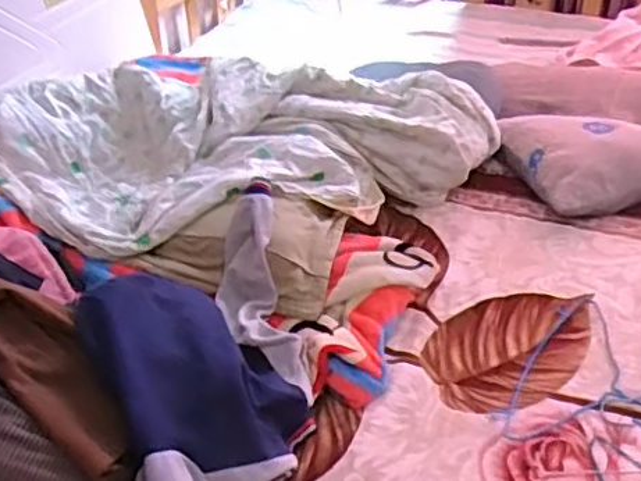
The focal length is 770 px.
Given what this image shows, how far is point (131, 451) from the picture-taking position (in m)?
1.057

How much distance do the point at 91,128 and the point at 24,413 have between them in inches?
33.54

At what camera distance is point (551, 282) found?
150.4cm

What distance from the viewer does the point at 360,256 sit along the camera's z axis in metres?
1.417

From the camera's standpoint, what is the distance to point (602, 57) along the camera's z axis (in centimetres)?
231.6

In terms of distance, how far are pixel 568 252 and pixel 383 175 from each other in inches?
16.31

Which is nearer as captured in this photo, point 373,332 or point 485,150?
point 373,332

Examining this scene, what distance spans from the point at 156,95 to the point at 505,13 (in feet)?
5.015

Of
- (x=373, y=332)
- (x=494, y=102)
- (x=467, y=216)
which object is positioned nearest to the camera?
(x=373, y=332)

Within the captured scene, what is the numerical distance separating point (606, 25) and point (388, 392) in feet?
5.742

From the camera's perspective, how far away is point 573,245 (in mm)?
1599

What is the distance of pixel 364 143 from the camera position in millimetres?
1668

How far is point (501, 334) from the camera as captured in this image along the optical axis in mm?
1395

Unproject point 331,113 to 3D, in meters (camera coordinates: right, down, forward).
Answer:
(0.025, -0.283, 1.719)

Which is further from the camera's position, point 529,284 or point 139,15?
point 139,15

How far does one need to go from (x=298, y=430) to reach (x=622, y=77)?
1451 mm

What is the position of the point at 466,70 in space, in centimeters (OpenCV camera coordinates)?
(42.1, -49.1, 222.1)

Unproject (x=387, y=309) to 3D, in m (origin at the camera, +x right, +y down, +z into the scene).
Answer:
(0.122, 0.125, 1.408)

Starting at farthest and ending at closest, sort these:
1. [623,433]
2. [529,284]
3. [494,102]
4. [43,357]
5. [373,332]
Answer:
1. [494,102]
2. [529,284]
3. [373,332]
4. [623,433]
5. [43,357]

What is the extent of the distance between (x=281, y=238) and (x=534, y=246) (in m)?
0.539

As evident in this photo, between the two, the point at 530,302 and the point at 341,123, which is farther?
the point at 341,123

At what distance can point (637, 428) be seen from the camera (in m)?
1.226

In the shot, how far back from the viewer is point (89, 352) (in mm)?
1104
